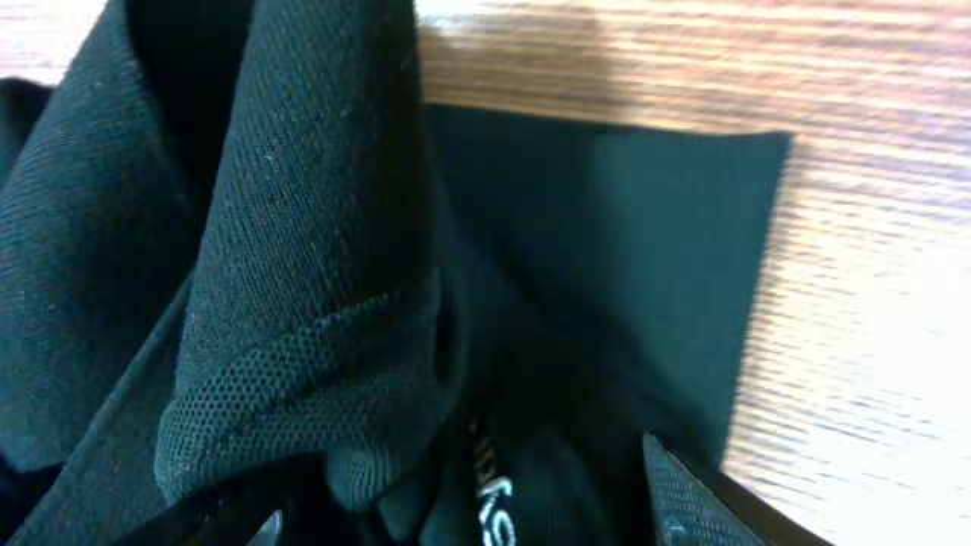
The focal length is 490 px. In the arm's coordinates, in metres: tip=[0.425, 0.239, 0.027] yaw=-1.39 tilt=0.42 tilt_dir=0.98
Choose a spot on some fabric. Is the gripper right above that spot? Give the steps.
Fabric: pixel (298, 287)
Going straight down, the gripper lands at: (494, 430)
Error right in the picture ≈ -0.018 m
Error up in the picture ≈ 0.036 m
Picture right, in the arm's axes = (cos(yaw), sin(yaw)) = (cos(-1.39), sin(-1.39)) = (0.180, -0.984)
Picture up, in the arm's axes = (-sin(yaw), cos(yaw)) = (0.984, 0.180)
Move = error right * picture right + error up * picture up = -0.018 * (0.180, -0.984) + 0.036 * (0.984, 0.180) = (0.032, 0.024) m
Target = tip + move = (0.425, 0.239) + (0.032, 0.024) = (0.457, 0.263) m
Distance to move = sqrt(0.032^2 + 0.024^2) = 0.040 m
Lined up (within 0.02 m)? 0.040 >= 0.02, so no
